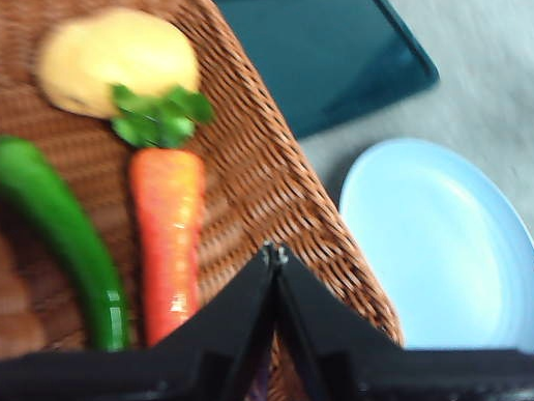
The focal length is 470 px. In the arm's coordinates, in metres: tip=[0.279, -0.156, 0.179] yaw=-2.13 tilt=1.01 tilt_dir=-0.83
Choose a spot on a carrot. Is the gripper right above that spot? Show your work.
Carrot: at (169, 227)
Spot straight below the gripper: (157, 370)
Error right in the image ≈ -0.011 m (as if seen from straight overhead; perspective puts the point's pixel right of the landing spot)
Error up in the image ≈ 0.065 m
Image right, in the arm's axes = (cos(yaw), sin(yaw)) = (cos(-2.13), sin(-2.13)) = (-0.531, -0.848)
Image up, in the arm's axes = (-sin(yaw), cos(yaw)) = (0.848, -0.531)
Move = error right × image right + error up × image up = -0.011 × (-0.531, -0.848) + 0.065 × (0.848, -0.531) = (0.061, -0.025) m
Goal = tip + move = (0.279, -0.156) + (0.061, -0.025) = (0.340, -0.181) m
Distance to move = √(0.061² + (-0.025)²) = 0.066 m
Lined up (within 0.02 m)? 0.066 ≥ 0.02, so no
